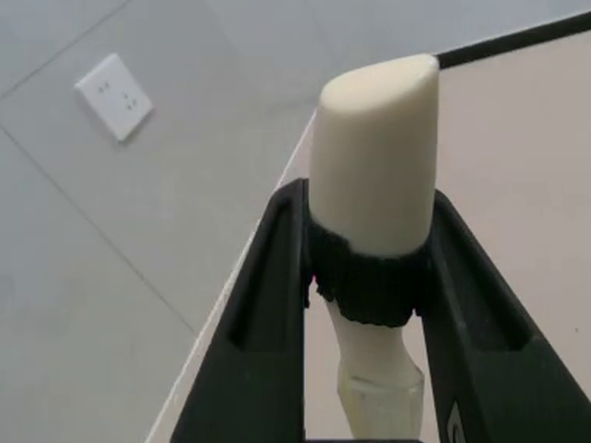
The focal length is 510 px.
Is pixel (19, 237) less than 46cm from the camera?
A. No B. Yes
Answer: A
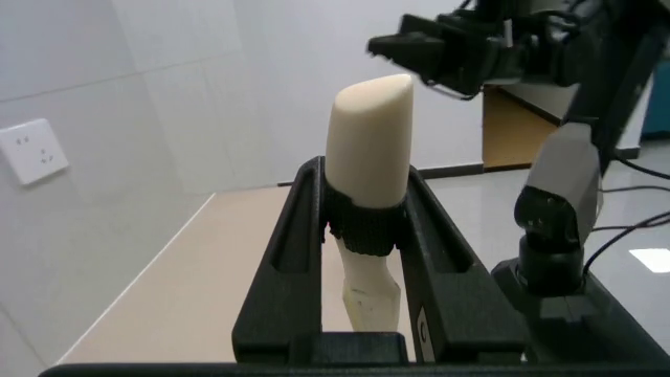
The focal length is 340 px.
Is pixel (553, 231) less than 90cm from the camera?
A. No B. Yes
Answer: B
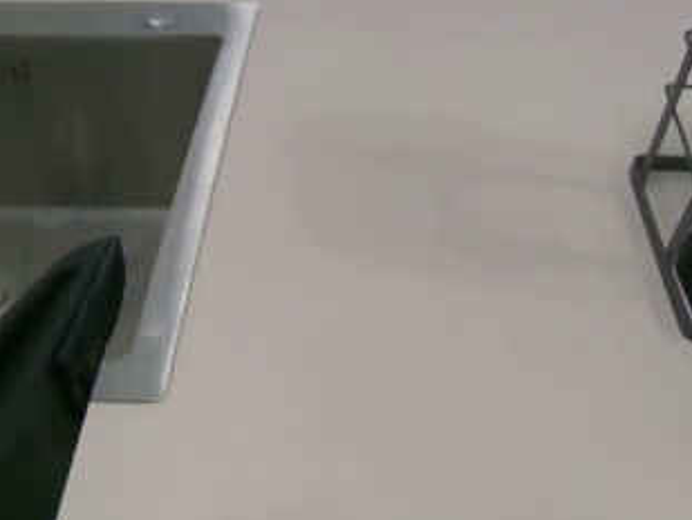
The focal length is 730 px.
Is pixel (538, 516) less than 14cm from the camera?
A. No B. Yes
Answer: A
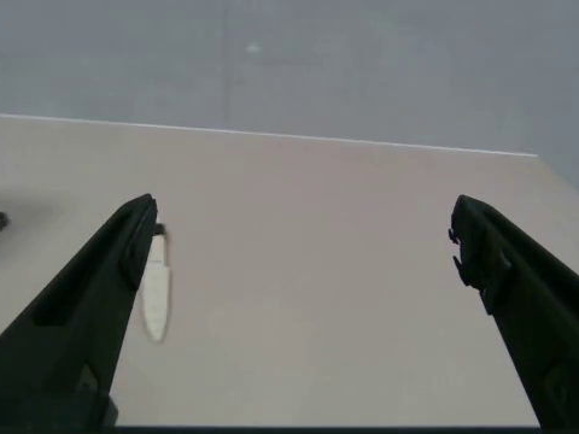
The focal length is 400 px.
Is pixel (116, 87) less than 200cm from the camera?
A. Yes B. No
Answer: A
